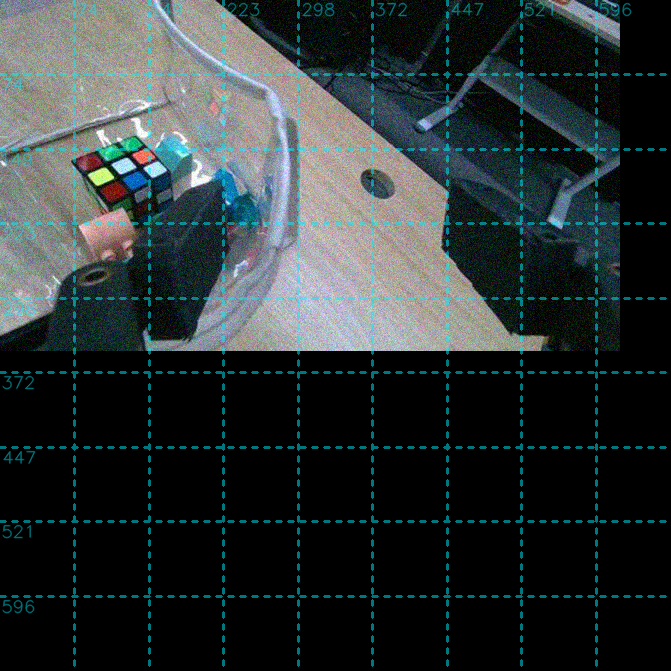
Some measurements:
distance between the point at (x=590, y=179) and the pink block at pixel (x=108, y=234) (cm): 207
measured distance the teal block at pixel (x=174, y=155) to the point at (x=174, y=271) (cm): 28
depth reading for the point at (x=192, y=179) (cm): 35
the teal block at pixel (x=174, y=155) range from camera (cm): 32
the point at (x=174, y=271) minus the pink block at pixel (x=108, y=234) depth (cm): -18
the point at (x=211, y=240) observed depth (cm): 8
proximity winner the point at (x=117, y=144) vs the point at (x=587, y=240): point at (x=117, y=144)
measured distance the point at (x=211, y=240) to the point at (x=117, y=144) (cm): 25
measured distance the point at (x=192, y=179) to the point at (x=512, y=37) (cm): 182
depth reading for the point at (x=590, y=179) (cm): 159
